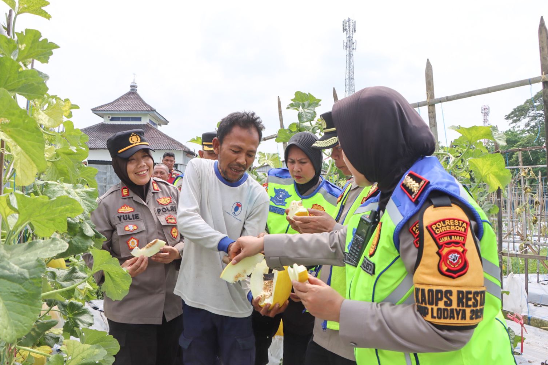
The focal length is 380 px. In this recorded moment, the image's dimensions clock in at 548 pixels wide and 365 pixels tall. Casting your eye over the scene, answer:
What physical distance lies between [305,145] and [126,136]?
129 cm

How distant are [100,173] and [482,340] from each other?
1168cm

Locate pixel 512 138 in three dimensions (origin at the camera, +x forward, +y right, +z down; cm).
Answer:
(3566, 2270, -417)

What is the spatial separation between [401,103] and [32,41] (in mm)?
1032

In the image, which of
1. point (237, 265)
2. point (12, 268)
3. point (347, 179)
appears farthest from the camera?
point (347, 179)

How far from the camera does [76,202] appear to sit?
2.79 feet

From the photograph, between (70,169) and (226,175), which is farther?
(226,175)

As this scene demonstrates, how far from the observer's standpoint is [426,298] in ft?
3.22

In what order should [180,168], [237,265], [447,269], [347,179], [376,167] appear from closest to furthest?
[447,269], [376,167], [237,265], [347,179], [180,168]

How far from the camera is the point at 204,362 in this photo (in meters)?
2.20

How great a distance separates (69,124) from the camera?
139 cm

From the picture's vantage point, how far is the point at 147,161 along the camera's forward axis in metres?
2.66

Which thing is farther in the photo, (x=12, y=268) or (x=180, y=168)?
(x=180, y=168)

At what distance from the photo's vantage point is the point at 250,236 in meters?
1.94

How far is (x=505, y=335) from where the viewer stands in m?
1.12

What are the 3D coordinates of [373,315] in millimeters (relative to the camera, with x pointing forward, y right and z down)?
(1092, 288, 383)

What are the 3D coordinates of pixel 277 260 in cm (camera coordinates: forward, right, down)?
(187, 2, 39)

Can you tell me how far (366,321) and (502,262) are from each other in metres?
3.32

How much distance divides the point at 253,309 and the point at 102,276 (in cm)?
99

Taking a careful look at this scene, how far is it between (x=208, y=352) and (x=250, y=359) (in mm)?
250

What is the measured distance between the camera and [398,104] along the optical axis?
118cm

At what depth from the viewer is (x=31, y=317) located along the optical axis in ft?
2.25

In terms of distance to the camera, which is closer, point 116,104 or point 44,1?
point 44,1
